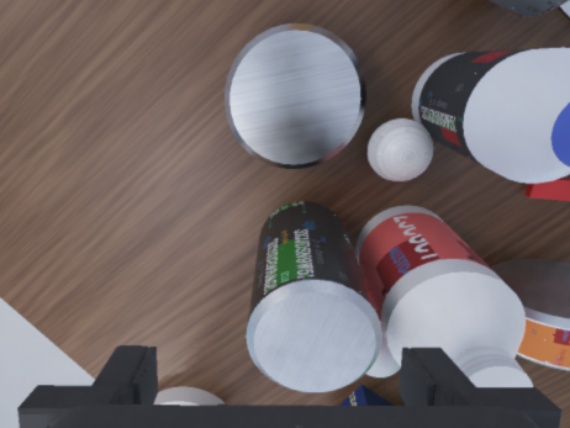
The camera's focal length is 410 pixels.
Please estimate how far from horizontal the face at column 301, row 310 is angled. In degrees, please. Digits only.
0
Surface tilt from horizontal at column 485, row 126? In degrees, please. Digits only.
61
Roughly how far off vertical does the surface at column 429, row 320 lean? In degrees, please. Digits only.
37
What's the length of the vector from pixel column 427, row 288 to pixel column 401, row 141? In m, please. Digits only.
0.09
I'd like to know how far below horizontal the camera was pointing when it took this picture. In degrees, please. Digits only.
70
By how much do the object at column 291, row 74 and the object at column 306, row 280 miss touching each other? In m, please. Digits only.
0.03
